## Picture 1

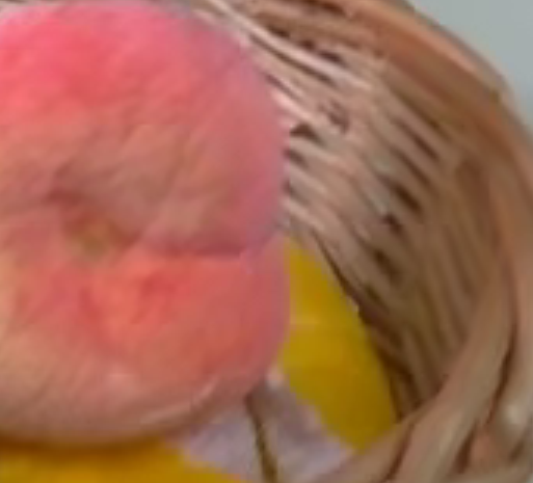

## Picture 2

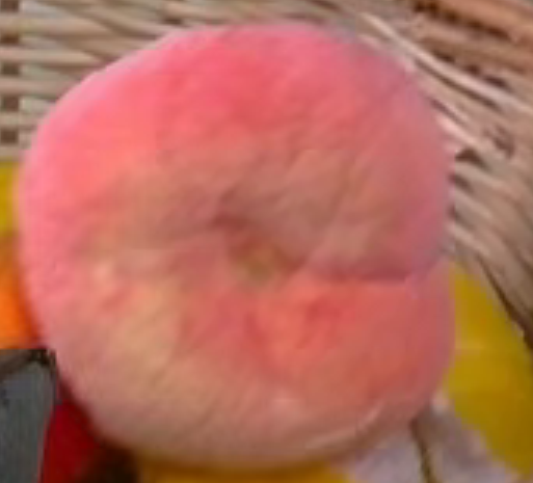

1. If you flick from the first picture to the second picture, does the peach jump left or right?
Right
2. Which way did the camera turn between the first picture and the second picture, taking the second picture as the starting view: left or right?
Right
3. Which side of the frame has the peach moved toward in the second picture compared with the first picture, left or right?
Right
